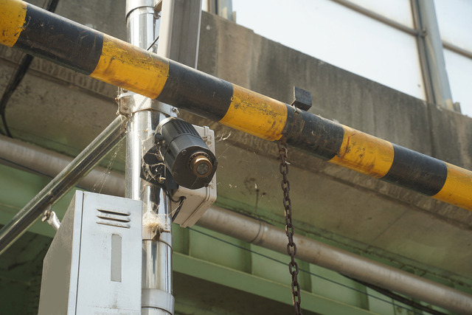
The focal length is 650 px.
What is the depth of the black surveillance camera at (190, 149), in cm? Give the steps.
Opposite edges: (166, 118), (205, 187)
Physical span ≈ 30.5 cm
Span in pixels = √((205 - 166)² + (187 - 118)²) = 79 px
Depth = focal length × physical span / span in pixels = 650 × 30.5 / 79 = 250.9 cm
